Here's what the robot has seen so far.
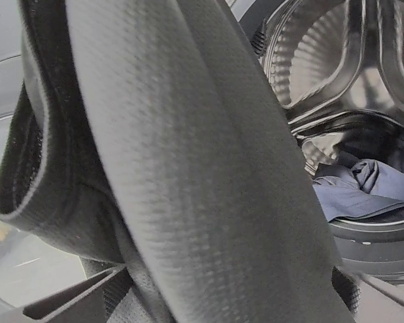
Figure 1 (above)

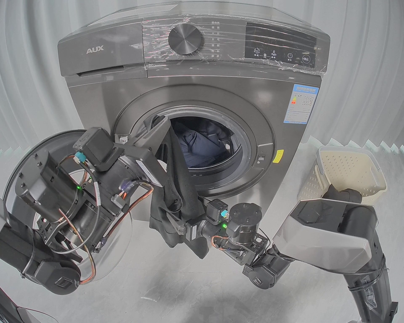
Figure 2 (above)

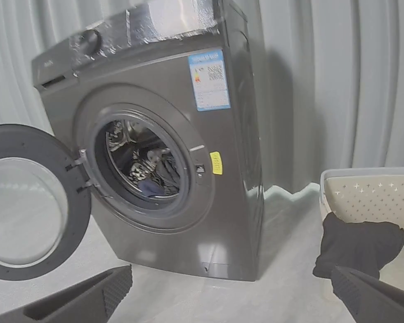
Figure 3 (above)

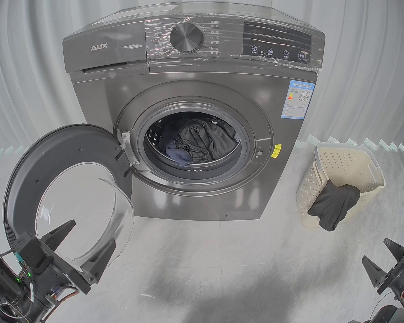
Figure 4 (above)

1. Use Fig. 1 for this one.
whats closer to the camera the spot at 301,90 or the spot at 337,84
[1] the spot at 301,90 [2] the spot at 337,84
2
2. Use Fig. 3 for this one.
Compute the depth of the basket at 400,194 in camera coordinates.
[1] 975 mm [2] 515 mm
2
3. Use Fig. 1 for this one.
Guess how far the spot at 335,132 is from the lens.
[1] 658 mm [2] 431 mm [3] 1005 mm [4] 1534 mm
2
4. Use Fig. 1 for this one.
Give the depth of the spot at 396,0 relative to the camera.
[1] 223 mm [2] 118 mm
1
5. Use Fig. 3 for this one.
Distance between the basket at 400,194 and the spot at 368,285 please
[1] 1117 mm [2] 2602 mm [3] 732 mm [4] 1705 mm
3
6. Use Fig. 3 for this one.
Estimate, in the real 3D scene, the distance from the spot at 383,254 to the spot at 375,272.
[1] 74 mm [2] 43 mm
2
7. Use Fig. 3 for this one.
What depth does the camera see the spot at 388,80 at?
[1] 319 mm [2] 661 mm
2
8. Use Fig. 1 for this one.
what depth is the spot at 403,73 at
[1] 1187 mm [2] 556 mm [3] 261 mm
3
